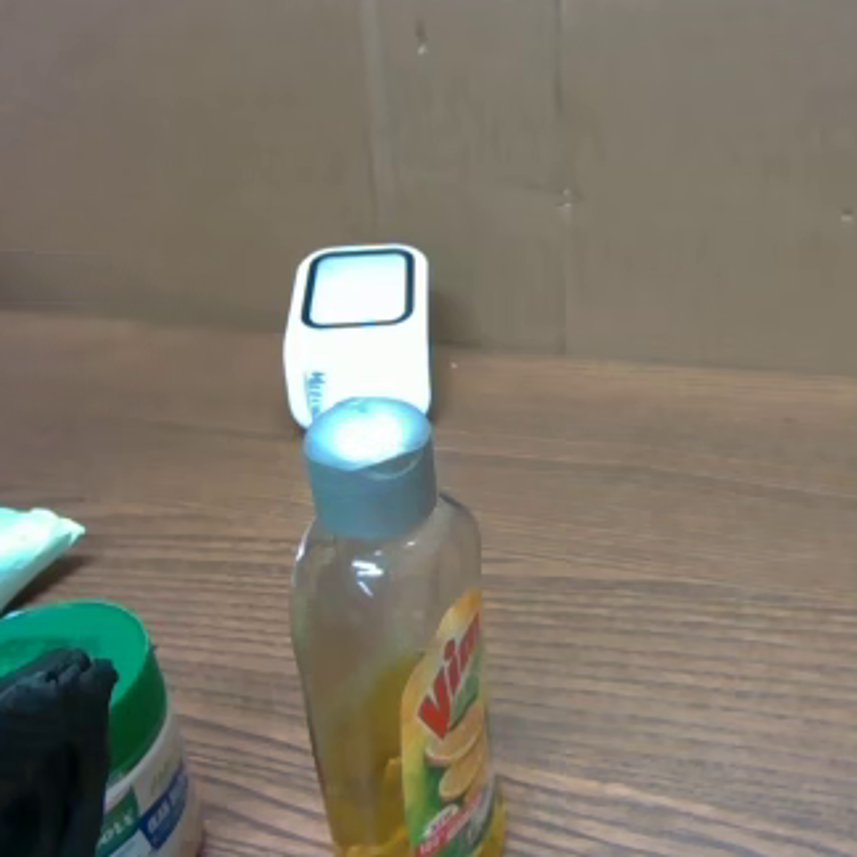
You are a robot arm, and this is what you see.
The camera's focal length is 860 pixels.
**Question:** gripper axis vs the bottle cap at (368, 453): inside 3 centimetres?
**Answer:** No.

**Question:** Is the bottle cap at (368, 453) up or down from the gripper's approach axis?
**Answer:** Down.

